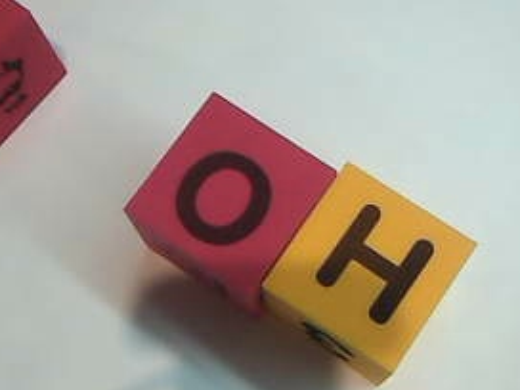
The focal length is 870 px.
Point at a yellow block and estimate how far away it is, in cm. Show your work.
Pixel: (371, 262)
Endpoints: (319, 339), (410, 202)
Size in pixels = √((410 - 319)² + (339 - 202)²) = 164 px
True size ≈ 5.2 cm
Distance from the camera = focal length · true size / size in pixels = 870 · 5.2 / 164 = 27.6 cm
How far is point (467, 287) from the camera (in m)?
0.323
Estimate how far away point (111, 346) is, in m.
0.317
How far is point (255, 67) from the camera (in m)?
0.347
